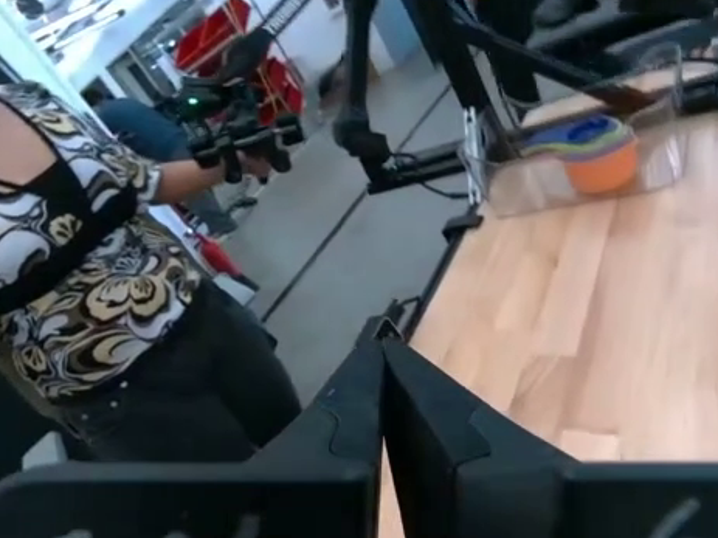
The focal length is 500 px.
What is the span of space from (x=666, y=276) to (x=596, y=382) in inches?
5.37

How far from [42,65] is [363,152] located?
2.27 metres

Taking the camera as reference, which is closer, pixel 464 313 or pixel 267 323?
pixel 464 313

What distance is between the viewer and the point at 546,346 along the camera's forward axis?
19.65 inches

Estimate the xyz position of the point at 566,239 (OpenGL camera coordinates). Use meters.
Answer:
(0.245, 0.035, -0.608)

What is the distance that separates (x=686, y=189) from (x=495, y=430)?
0.62 m

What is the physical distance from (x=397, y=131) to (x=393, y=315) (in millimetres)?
3015

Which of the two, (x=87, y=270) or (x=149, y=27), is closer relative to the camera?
(x=87, y=270)

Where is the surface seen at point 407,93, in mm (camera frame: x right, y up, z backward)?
(377, 1394, -4050)

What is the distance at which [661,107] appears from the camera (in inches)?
21.15

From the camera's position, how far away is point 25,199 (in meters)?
0.66

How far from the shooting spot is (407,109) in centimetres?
375.4

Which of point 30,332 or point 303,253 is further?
point 303,253

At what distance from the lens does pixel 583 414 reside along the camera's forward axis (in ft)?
1.39

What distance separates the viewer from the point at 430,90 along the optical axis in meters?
3.81

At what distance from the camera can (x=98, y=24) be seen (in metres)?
4.39

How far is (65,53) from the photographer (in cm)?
425.2
